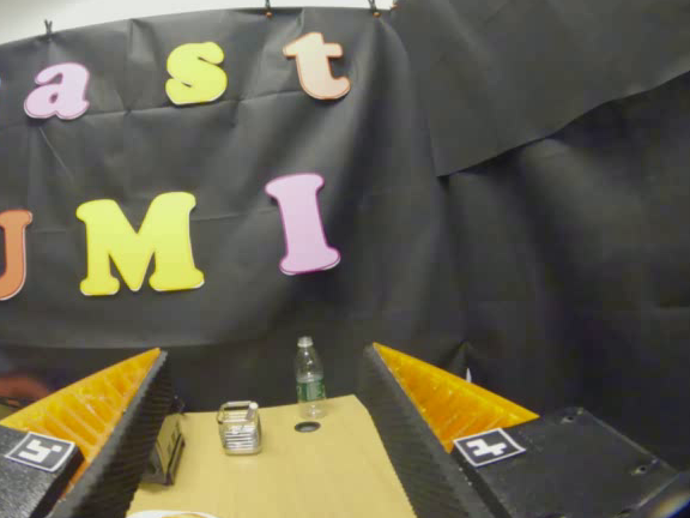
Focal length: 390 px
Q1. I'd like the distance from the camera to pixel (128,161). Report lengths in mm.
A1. 951 mm.

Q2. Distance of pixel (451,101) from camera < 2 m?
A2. Yep.

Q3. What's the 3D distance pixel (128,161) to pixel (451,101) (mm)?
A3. 976 mm.

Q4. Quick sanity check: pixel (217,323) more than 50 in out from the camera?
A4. Nope.

